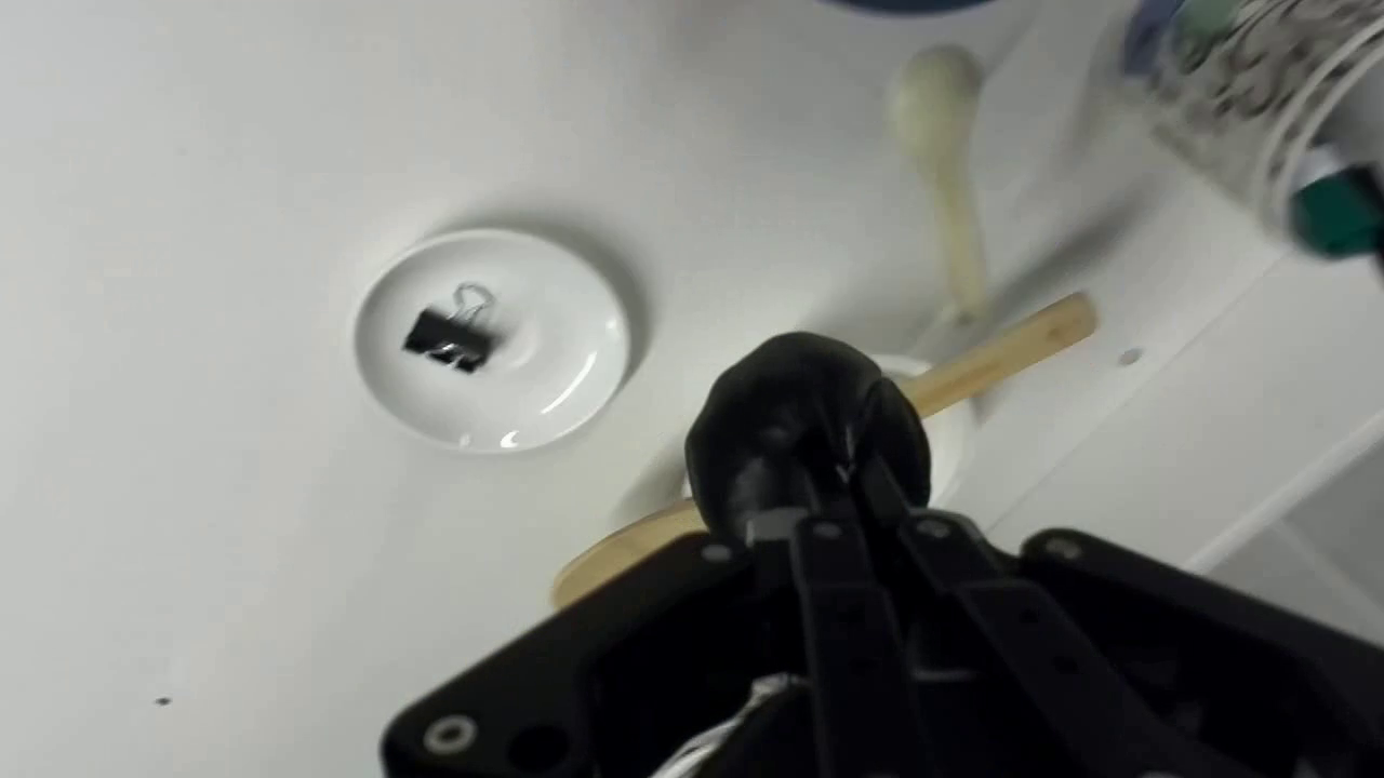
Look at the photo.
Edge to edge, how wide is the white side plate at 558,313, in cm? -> 12.6 cm or so.
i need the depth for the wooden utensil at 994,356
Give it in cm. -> That's 39.5 cm.
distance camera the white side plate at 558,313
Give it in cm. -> Close to 37.5 cm.
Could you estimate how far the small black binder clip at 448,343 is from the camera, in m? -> 0.364 m, roughly.
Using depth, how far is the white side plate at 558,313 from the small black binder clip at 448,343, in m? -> Close to 0.052 m.
